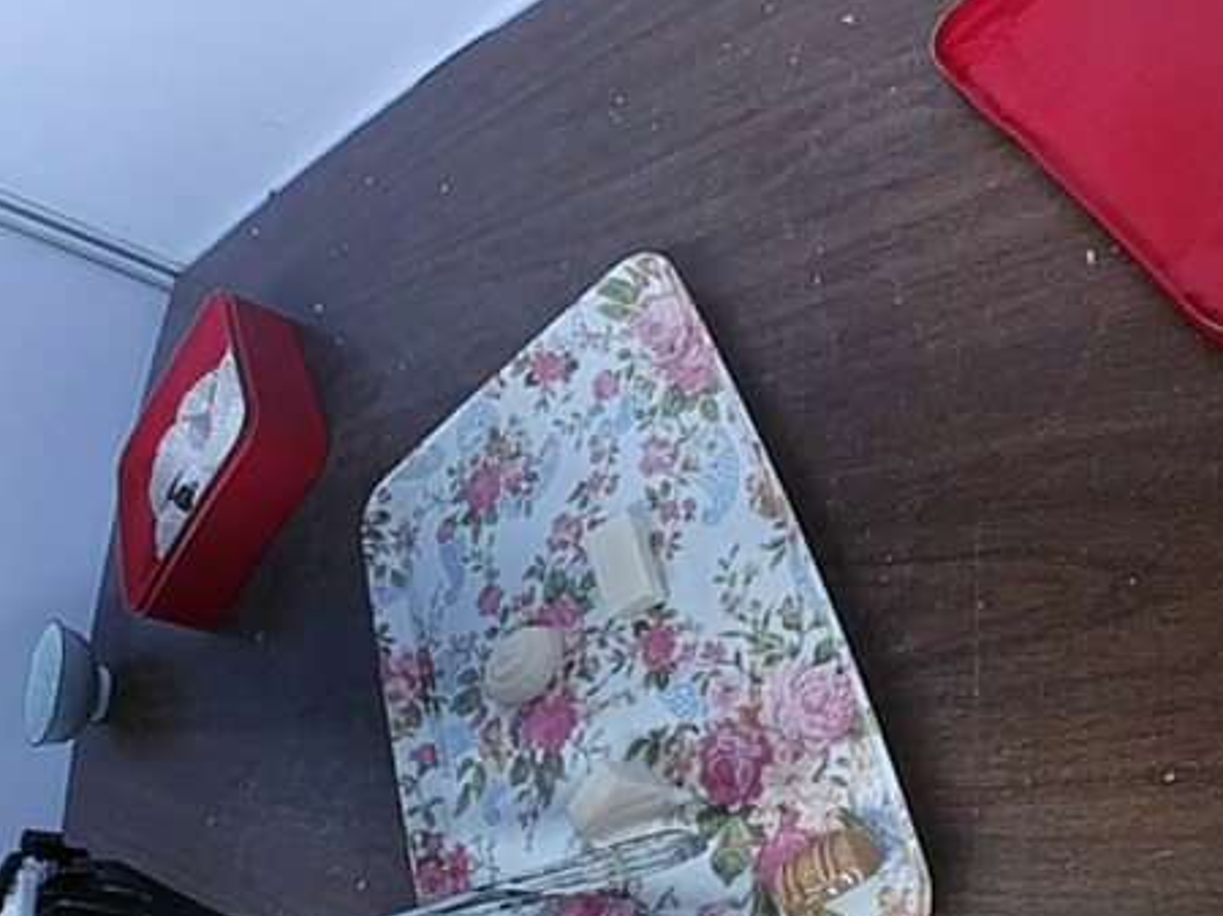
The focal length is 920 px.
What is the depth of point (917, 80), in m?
0.30
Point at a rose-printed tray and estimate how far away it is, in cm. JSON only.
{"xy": [729, 694], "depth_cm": 30.5}
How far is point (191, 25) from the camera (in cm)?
61.4
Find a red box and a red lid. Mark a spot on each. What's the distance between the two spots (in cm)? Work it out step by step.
Red box: pixel (275, 463), depth ~ 54.5 cm
Red lid: pixel (1164, 69), depth ~ 22.0 cm
Difference in the image plane ~ 37.3 cm
Depth difference = 54.5 - 22.0 = 32.5 cm
Straight-line distance = sqrt(difference in the image plane**2 + depth difference**2) = sqrt(37.3**2 + 32.5**2) = 49.5 cm
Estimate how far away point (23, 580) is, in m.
0.84
